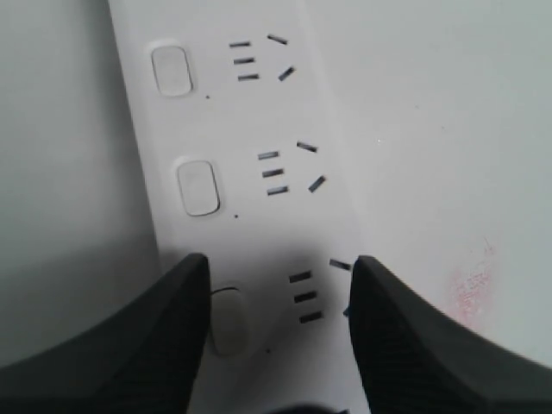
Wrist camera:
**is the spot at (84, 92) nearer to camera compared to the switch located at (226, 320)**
No.

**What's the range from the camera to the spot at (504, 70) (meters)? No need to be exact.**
Around 0.21 m.

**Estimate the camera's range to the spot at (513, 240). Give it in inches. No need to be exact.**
8 in from the camera.

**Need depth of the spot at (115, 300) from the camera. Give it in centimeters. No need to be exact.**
Close to 15 cm.

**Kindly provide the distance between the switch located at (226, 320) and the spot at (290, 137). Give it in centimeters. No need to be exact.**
Around 6 cm.

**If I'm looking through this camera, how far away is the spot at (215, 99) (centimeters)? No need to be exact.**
I'd estimate 15 cm.

